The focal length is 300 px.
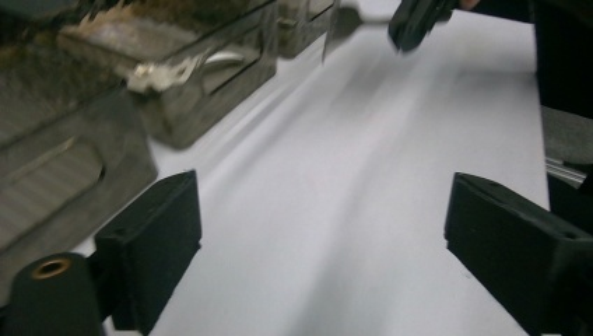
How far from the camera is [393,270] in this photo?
0.593 feet

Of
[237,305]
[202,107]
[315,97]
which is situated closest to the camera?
[237,305]

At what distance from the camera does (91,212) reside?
18.0 centimetres

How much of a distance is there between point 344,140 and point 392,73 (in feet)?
0.447

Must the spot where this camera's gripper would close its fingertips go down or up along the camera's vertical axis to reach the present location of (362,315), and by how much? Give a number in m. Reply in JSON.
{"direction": "down", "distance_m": 0.071}

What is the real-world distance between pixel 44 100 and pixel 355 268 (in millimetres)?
274

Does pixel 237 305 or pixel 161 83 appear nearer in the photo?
pixel 237 305

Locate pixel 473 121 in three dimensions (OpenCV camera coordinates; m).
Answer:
(0.169, -0.045, 0.289)

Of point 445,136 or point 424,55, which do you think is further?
point 424,55

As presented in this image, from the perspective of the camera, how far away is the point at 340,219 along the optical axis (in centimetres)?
20.5

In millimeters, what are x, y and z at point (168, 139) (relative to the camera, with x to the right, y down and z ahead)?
(-99, -22, 234)

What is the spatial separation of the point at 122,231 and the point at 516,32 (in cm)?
56.3

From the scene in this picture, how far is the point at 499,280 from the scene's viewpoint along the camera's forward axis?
0.074m

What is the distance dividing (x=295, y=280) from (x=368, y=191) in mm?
87

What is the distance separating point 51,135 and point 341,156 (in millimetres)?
186

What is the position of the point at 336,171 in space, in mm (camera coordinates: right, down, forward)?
(31, 2, 235)

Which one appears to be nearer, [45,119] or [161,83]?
[161,83]

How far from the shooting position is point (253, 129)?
0.868 feet

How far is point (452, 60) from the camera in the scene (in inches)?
14.61

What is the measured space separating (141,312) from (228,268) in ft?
0.375

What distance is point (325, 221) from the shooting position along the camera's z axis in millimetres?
202

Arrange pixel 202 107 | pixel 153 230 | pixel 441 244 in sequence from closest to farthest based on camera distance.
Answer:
1. pixel 153 230
2. pixel 441 244
3. pixel 202 107

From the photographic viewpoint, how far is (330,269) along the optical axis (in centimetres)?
17.9

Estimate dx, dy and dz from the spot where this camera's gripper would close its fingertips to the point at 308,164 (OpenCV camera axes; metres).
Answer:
(0.000, -0.010, 0.125)

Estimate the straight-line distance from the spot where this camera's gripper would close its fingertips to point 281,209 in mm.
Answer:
99

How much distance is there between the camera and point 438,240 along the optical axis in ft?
0.646

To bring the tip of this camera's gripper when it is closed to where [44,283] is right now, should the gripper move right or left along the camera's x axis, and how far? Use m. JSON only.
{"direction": "left", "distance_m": 0.055}
